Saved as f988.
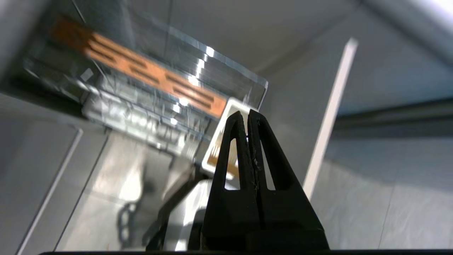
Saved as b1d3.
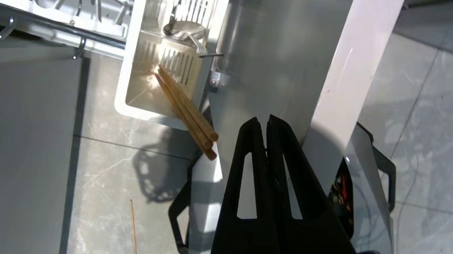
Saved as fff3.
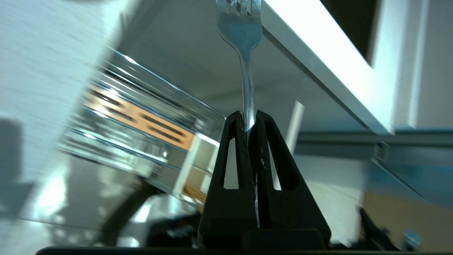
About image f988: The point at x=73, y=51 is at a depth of 45.0 cm.
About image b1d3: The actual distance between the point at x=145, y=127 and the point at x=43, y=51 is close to 33.7 cm.
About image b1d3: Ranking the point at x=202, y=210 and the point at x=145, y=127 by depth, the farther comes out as the point at x=145, y=127.
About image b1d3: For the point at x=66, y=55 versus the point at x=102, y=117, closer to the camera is the point at x=66, y=55.
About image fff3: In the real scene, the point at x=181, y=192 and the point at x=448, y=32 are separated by 78.6 cm, point to point.
